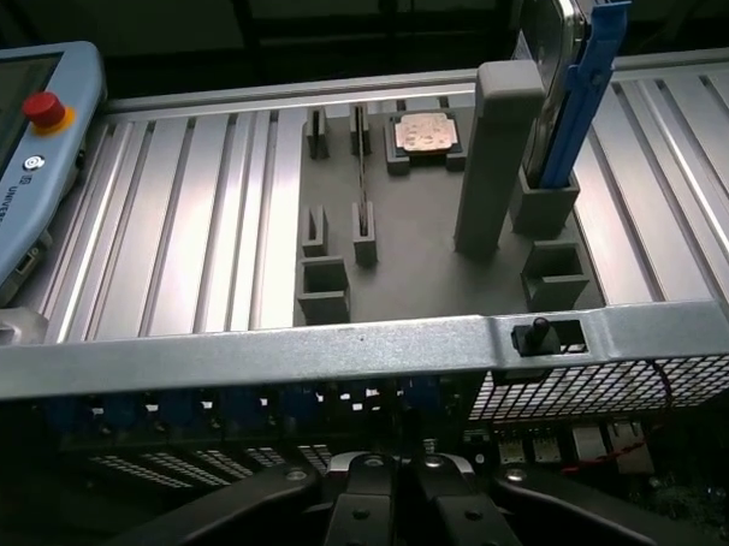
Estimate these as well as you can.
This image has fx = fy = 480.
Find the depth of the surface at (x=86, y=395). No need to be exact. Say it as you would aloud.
Thirteen centimetres
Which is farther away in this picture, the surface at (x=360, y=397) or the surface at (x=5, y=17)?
The surface at (x=5, y=17)
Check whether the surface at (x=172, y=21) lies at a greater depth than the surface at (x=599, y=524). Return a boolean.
True
